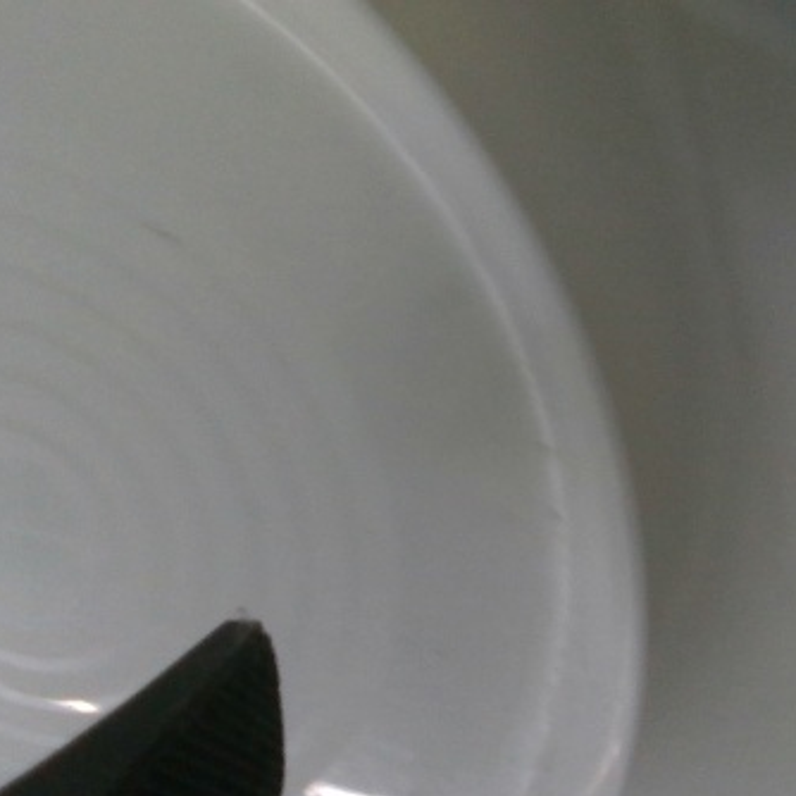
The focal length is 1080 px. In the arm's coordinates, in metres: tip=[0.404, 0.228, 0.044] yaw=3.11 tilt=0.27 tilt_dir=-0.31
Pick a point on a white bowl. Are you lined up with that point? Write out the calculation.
White bowl: at (177, 377)
Where the gripper would land: (624, 603)
Gap right in the image ≈ -0.060 m
Gap up in the image ≈ 0.029 m
Image right, in the arm's axes = (cos(yaw), sin(yaw)) = (cos(3.11), sin(3.11)) = (-1.000, 0.032)
Image up, in the arm's axes = (-sin(yaw), cos(yaw)) = (-0.032, -1.000)
Move = gap right × image right + gap up × image up = -0.060 × (-1.000, 0.032) + 0.029 × (-0.032, -1.000) = (0.059, -0.031) m
New position = tip + move = (0.404, 0.228) + (0.059, -0.031) = (0.463, 0.197) m
Length of the move = √(0.059² + (-0.031)²) = 0.067 m
Lined up (within 0.02 m)? 0.067 ≥ 0.02, so no
